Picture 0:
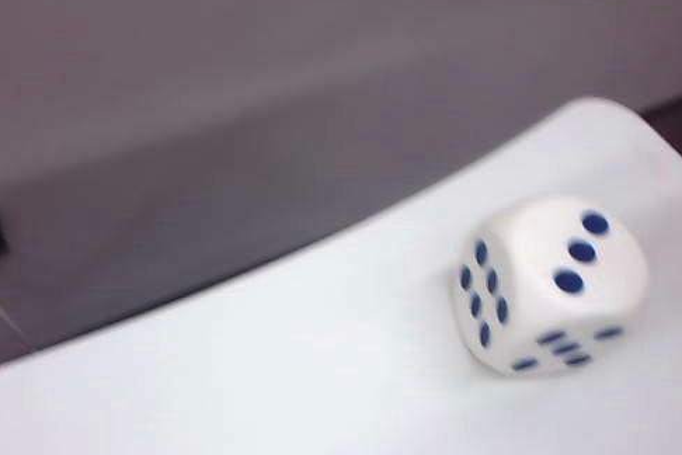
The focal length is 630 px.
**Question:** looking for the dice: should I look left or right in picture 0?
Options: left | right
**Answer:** right

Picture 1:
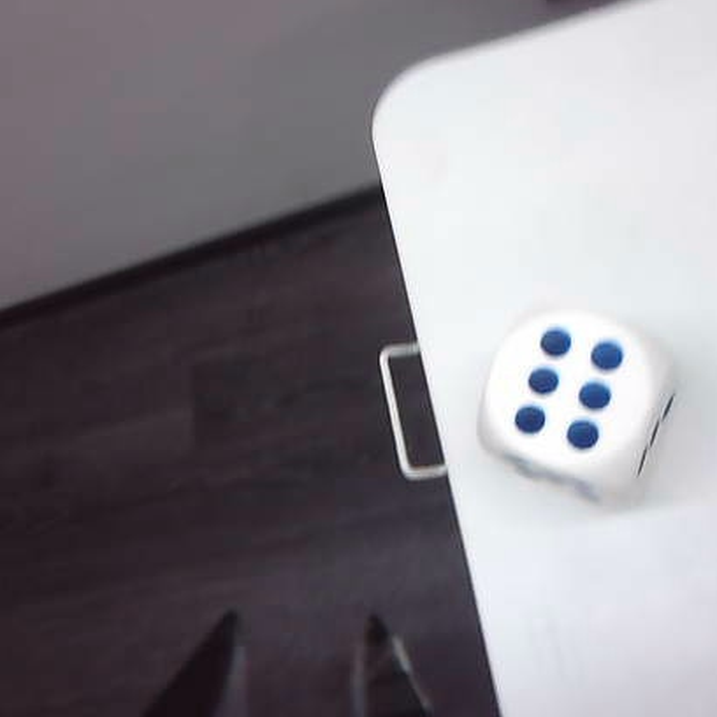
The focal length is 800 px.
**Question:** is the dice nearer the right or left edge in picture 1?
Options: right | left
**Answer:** right

